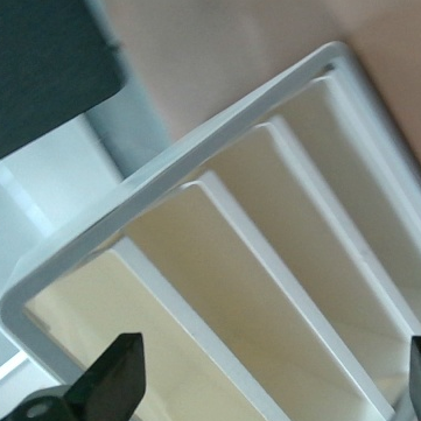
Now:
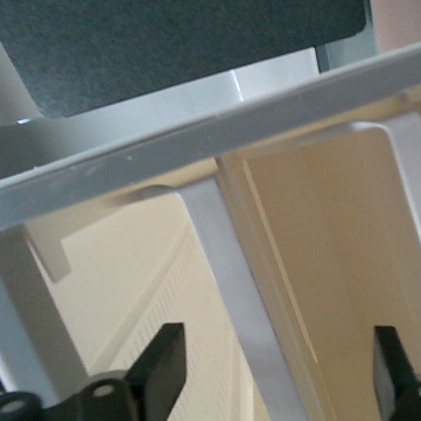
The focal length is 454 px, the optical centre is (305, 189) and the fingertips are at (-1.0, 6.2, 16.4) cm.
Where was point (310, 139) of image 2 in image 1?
[162, 199]
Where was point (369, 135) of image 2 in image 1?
[191, 189]
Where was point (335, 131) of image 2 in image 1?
[173, 192]
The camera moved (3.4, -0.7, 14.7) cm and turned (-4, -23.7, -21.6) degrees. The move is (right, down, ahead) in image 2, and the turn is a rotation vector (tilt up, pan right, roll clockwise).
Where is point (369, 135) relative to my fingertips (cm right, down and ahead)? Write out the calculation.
Match in image 1: (191, 189)
Lens distortion: small, but there's too little parallax to triangulate reliably
Estimated depth ≈ 15.2 cm
Right of the camera = (x - centre x) * depth / focal length = (369 - 305) * 15.2 / 454 = 2.1 cm
Down from the camera = (y - centre y) * depth / focal length = (135 - 189) * 15.2 / 454 = -1.8 cm
From the fingertips = (right, down, depth) - fingertips = (2.1, -1.8, 15.2) - (-1.0, 6.2, 16.4) = (3.1, -8.0, -1.2) cm
Between the fingers? no
